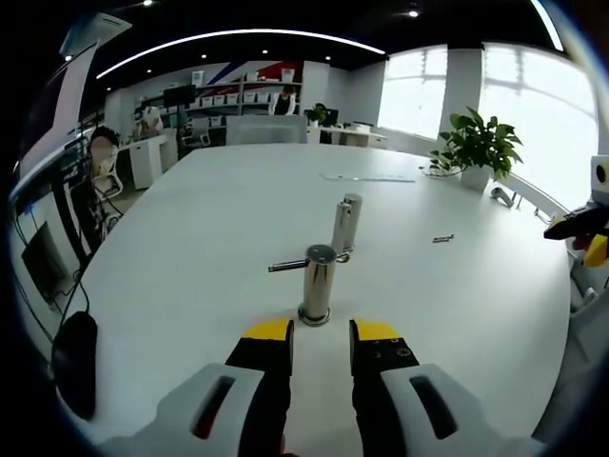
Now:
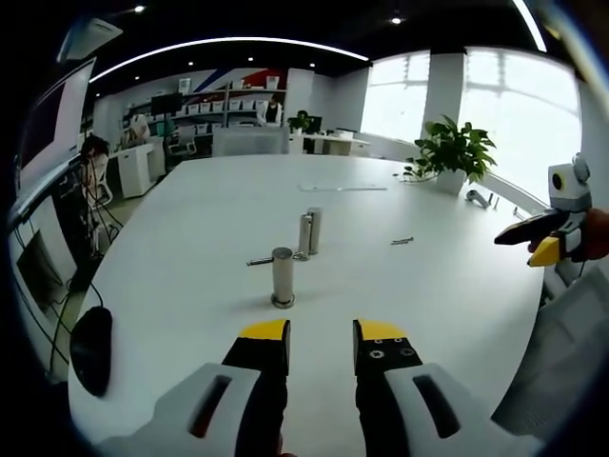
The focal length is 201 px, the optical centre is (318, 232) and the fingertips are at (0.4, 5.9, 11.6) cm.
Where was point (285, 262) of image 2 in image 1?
[325, 266]
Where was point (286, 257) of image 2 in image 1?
[328, 260]
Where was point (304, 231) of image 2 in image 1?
[341, 223]
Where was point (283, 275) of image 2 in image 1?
[319, 284]
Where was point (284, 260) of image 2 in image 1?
[323, 264]
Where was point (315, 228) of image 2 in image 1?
[352, 219]
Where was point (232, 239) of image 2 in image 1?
[246, 233]
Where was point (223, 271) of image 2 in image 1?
[233, 274]
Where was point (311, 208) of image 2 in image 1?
[348, 195]
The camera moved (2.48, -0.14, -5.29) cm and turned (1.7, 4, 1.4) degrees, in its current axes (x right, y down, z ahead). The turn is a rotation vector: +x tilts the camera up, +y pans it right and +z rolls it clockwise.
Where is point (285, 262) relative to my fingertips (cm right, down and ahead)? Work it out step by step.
In image 1: (325, 266)
Lens distortion: small
With the camera's turn undone = (325, 266) rotated by (-1.7, -4, -1.4) degrees = (312, 272)
Parallax in x = 312 - 285 = 27 px
Pixels from centre = 312 - 318 = -6 px
Depth = (focal length * move right - pixels from centre * move ahead) / parallax = (201 * 2.48 - (-6) * (-5.29)) / 27 = (498.48 - 31.74) / 27 = 466.74 / 27 = 17.3 cm
Right of the camera = (x - centre x) * depth / focal length = (285 - 318) * 17.3 / 201 = -2.8 cm
Down from the camera = (y - centre y) * depth / focal length = (262 - 232) * 17.3 / 201 = 2.6 cm
Offset = (right, down, depth) - fingertips = (-2.8, 2.6, 17.3) - (0.4, 5.9, 11.6) = (-3.2, -3.3, 5.7) cm
Between the fingers? no
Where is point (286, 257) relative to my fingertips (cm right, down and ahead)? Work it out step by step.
In image 1: (328, 260)
Lens distortion: small
With the camera's turn undone = (328, 260) rotated by (-1.7, -4, -1.4) degrees = (315, 266)
Parallax in x = 315 - 286 = 29 px
Pixels from centre = 315 - 318 = -3 px
Depth = (focal length * move right - pixels from centre * move ahead) / parallax = (201 * 2.48 - (-3) * (-5.29)) / 29 = (498.48 - 15.87) / 29 = 482.61 / 29 = 16.6 cm
Right of the camera = (x - centre x) * depth / focal length = (286 - 318) * 16.6 / 201 = -2.6 cm
Down from the camera = (y - centre y) * depth / focal length = (257 - 232) * 16.6 / 201 = 2.1 cm
Offset = (right, down, depth) - fingertips = (-2.6, 2.1, 16.6) - (0.4, 5.9, 11.6) = (-3.0, -3.8, 5.0) cm
Between the fingers? no
